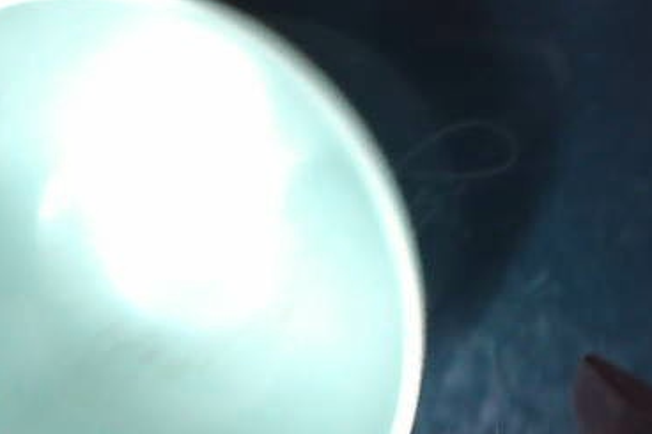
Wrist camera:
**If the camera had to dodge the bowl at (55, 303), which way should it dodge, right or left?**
right

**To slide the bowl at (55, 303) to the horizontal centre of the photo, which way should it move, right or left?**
right

